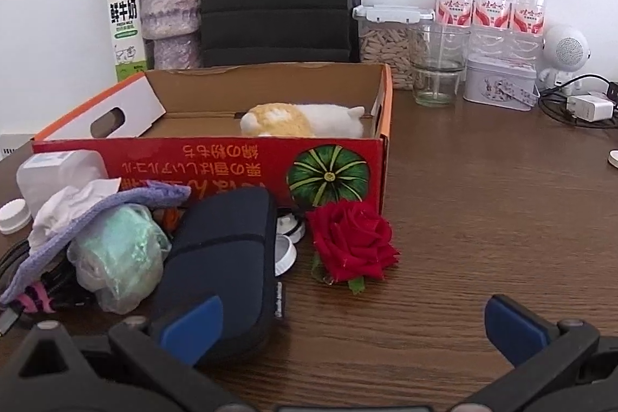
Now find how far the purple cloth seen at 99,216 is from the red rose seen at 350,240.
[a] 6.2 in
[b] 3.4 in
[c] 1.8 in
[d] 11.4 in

a

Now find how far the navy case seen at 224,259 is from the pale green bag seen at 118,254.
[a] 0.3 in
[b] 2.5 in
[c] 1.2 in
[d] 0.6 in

b

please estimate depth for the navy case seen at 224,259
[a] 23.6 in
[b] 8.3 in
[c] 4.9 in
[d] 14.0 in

b

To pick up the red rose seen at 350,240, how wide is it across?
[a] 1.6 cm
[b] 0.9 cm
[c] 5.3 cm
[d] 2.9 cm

c

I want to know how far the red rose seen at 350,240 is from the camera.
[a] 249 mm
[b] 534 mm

a

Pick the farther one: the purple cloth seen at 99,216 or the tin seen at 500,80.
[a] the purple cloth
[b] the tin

b

